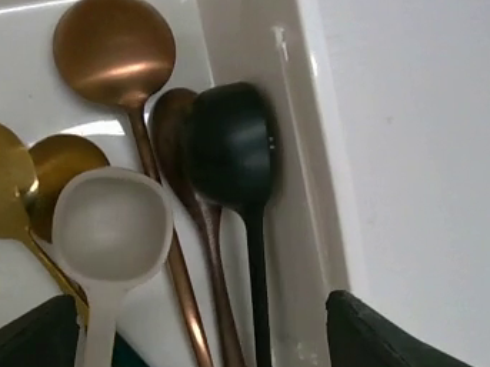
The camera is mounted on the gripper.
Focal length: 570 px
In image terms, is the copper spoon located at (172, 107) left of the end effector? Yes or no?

Yes

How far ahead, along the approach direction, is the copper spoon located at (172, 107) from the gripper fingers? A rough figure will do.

The copper spoon located at (172, 107) is 11 centimetres ahead.

